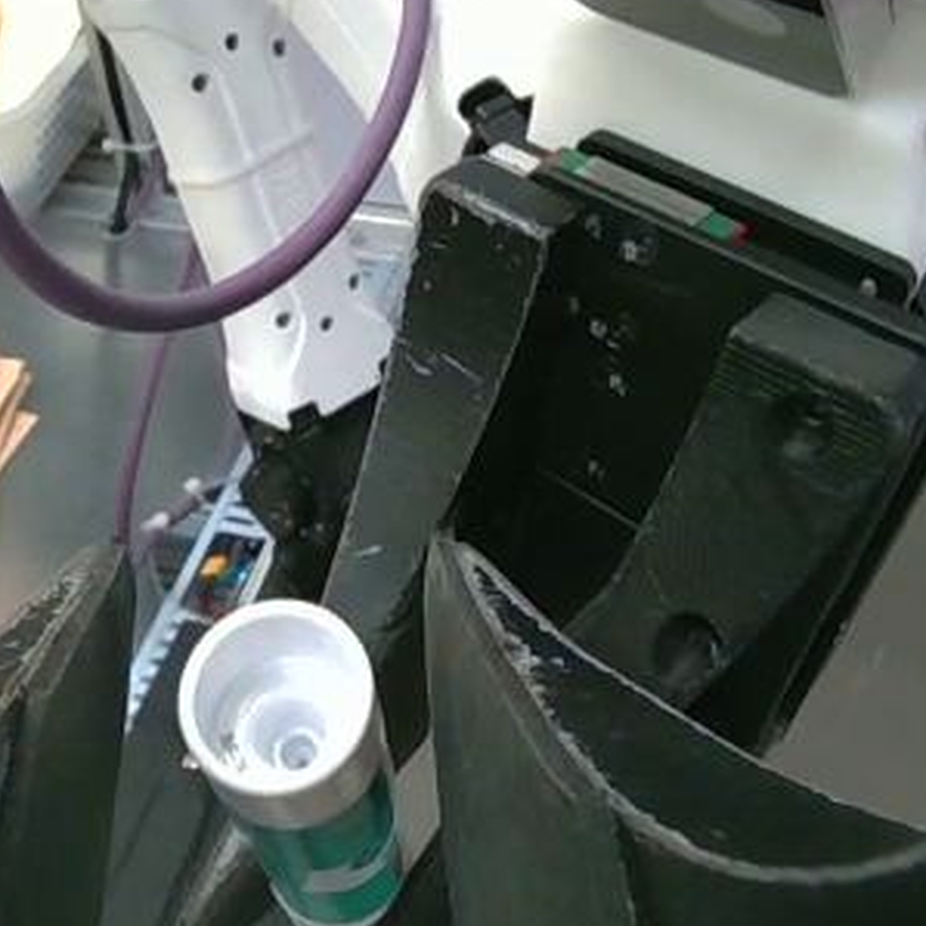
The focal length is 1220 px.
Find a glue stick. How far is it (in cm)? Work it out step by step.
Location: (283, 720)
Endpoints: (233, 814), (382, 725)
Apparent span = √((382 - 233)² + (814 - 725)²) = 174 px
Physical span ≈ 1.8 cm
Depth = focal length × physical span / apparent span = 1220 × 1.8 / 174 = 12.6 cm
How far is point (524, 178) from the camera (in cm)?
16.7
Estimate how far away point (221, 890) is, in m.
0.17
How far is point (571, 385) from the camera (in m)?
0.18
